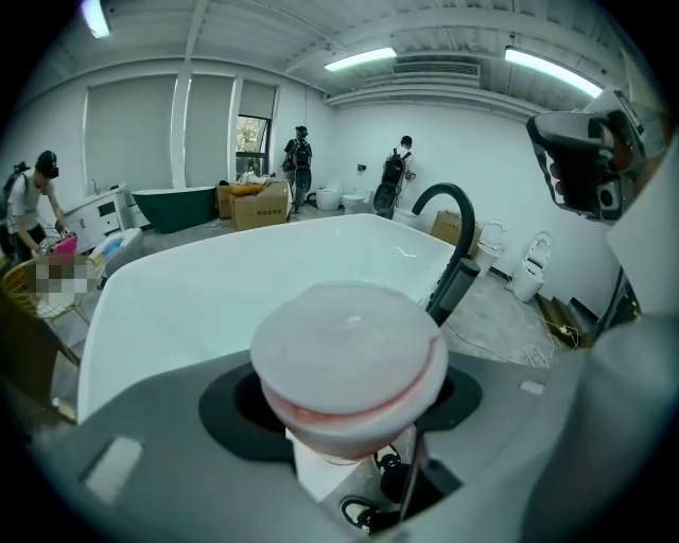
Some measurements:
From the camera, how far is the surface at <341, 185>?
~3.24 meters

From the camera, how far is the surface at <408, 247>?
~1.00 meters

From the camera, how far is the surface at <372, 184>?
~3.04 meters

